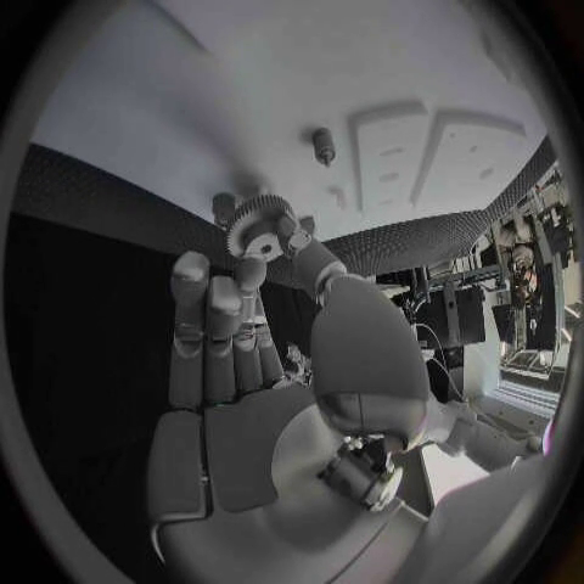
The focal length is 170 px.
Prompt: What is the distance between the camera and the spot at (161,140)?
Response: About 69 millimetres.

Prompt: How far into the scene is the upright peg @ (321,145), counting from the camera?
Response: Roughly 85 millimetres.

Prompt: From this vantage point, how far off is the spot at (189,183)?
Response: The spot at (189,183) sits about 111 millimetres away.

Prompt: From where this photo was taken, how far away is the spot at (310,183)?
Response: The camera is 134 millimetres from the spot at (310,183).

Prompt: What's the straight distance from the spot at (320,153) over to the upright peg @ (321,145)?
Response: It comes to 5 millimetres.

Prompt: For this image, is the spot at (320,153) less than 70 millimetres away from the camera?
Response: Nope.

